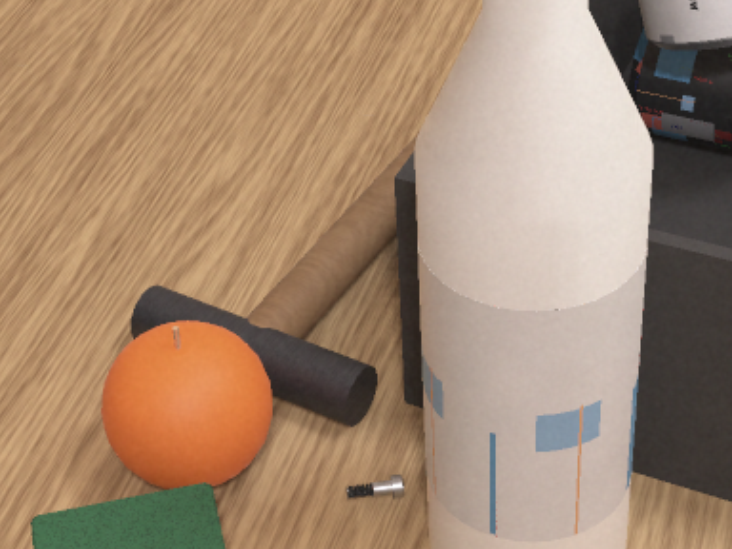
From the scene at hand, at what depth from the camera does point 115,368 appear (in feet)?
2.212

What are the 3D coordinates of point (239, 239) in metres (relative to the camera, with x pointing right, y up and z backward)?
(-0.061, 0.017, -0.817)

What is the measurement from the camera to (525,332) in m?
0.550

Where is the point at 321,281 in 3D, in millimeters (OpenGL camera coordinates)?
(-20, -3, -755)

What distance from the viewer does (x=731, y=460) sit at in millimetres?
664

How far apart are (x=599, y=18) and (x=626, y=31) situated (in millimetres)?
57

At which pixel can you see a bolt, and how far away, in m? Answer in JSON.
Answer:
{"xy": [378, 488], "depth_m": 0.682}

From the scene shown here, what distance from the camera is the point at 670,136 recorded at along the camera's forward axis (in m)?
0.840

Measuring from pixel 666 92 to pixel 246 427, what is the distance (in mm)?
282

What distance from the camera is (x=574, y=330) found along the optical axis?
0.551m

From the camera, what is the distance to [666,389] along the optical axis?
2.153 feet

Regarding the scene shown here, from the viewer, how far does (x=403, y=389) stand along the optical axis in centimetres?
73.4

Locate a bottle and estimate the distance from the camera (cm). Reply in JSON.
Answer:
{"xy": [532, 246], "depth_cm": 52.7}

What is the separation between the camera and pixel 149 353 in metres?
0.667
